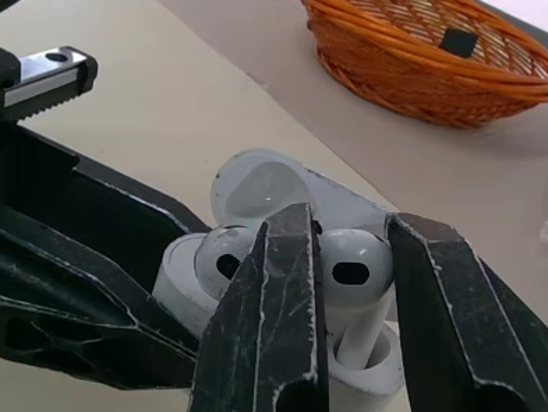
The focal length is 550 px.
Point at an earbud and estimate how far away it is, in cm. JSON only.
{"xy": [221, 254], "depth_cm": 9.9}
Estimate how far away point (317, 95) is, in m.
0.423
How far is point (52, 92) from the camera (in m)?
0.142
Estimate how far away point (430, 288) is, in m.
0.074
